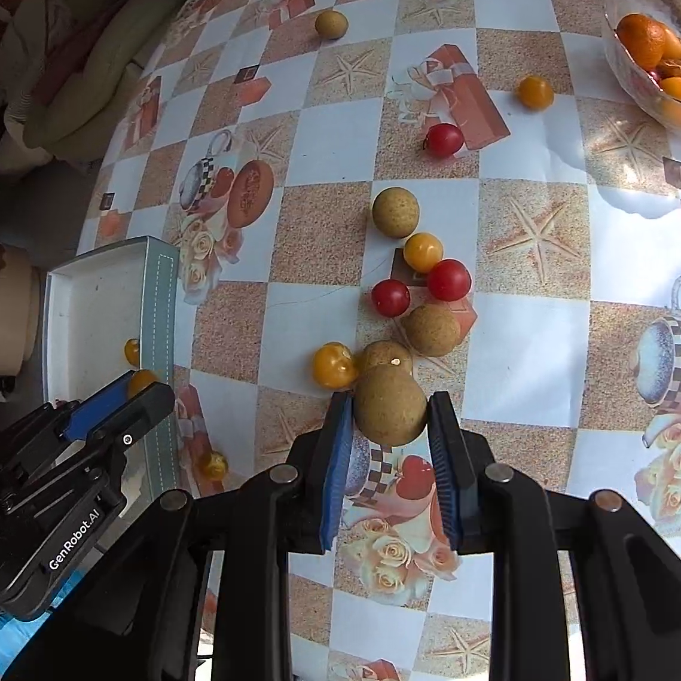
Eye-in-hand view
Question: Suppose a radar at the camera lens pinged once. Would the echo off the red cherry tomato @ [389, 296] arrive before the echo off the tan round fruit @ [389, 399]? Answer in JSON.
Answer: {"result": "no"}

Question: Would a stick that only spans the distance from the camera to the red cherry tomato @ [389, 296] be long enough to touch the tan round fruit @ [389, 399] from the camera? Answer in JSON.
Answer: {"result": "yes"}

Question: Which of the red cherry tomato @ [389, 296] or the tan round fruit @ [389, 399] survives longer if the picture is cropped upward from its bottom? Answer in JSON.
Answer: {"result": "the red cherry tomato"}

